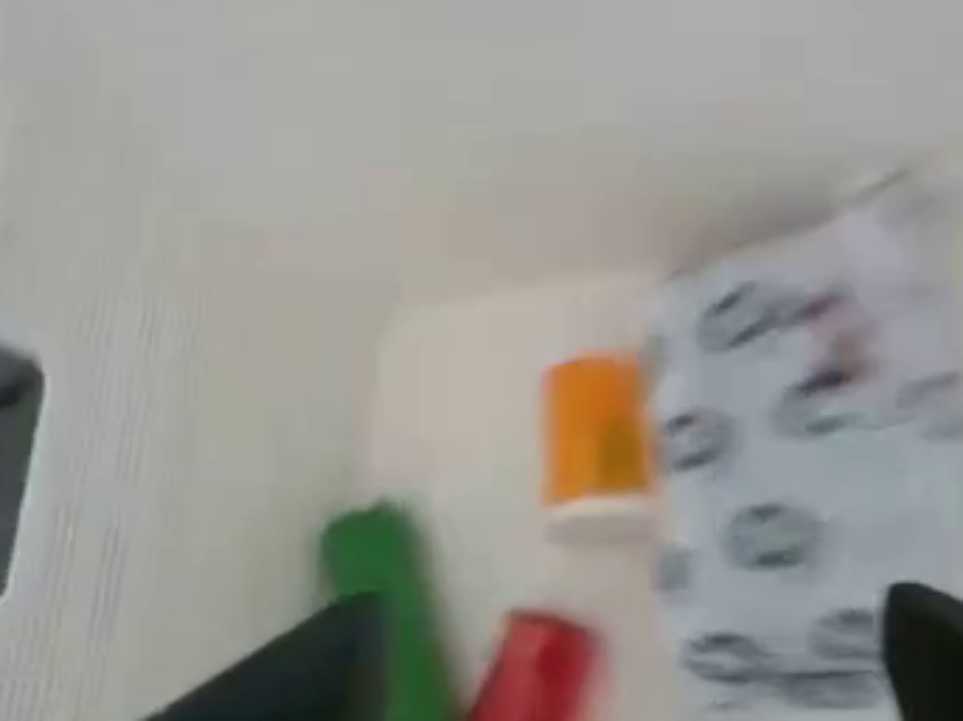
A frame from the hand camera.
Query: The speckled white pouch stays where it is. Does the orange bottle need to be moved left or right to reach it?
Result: right
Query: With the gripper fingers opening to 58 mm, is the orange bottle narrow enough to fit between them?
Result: yes
